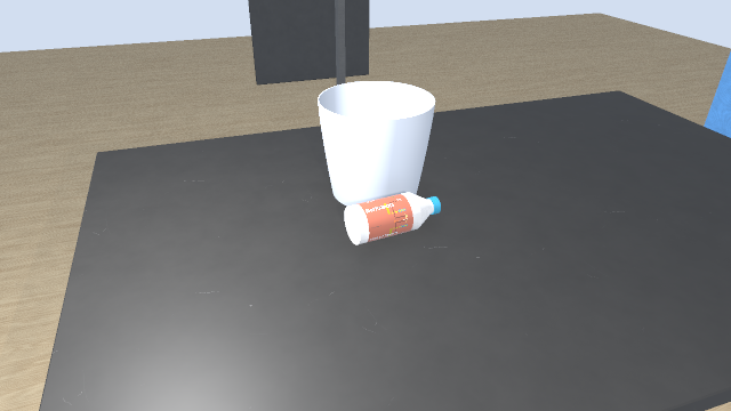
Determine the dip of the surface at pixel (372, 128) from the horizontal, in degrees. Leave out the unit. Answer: 86
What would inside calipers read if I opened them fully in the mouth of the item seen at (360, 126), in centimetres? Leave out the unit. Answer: 20.2
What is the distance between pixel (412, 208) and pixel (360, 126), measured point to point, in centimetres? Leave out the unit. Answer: 15.8
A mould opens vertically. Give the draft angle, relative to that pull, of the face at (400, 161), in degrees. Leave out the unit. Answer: 7
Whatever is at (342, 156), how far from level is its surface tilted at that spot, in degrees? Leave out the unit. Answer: 83
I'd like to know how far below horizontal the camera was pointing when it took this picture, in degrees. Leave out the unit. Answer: 31
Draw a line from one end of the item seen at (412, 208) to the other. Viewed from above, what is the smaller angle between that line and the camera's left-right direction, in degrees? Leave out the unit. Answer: 26
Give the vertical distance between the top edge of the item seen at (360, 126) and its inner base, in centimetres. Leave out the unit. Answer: 18.1
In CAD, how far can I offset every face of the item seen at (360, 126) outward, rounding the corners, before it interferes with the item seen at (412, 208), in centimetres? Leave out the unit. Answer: 2.5
